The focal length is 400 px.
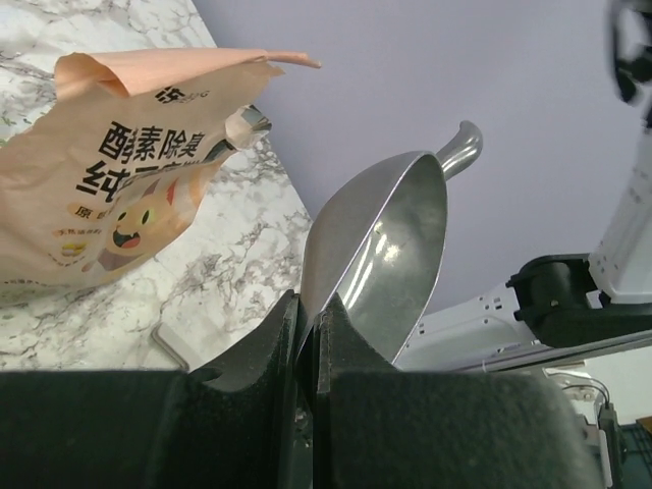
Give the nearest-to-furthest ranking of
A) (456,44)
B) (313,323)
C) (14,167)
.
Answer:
1. (313,323)
2. (14,167)
3. (456,44)

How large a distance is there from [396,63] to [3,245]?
653 mm

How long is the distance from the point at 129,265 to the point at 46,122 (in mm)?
212

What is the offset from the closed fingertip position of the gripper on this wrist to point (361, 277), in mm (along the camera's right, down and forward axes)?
(23, -5, 52)

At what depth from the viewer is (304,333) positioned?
0.326 ft

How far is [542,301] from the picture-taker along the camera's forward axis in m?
0.44

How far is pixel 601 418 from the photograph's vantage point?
61.7 centimetres

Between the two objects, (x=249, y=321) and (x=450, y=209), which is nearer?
(x=249, y=321)

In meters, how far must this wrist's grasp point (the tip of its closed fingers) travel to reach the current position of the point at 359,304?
0.05

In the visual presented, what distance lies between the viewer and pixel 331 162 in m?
0.82

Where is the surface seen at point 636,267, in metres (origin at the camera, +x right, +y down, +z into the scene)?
(0.300, 0.017, 0.386)

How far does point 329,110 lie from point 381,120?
10.5 cm

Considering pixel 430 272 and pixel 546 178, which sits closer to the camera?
pixel 430 272

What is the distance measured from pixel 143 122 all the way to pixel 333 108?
0.59m

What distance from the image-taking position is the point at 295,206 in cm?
79.8

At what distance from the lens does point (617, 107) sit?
0.62 m

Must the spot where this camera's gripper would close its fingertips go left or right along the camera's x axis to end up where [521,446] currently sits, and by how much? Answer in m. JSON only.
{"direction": "right", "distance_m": 0.021}

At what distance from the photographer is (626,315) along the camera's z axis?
408mm

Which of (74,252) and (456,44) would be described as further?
(456,44)

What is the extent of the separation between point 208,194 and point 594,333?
0.53 meters

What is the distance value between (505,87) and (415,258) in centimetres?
58.9

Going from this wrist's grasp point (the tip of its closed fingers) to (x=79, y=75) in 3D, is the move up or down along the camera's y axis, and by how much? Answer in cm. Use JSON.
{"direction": "up", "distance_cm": 9.3}

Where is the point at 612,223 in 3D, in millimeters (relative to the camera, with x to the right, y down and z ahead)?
(286, -27, 399)

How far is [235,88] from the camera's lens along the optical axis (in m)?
0.28

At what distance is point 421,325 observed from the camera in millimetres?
537

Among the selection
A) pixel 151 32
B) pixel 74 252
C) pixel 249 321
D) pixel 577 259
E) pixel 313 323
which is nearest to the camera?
pixel 313 323

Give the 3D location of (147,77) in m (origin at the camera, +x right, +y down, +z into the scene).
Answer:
(-0.078, -0.074, 0.170)
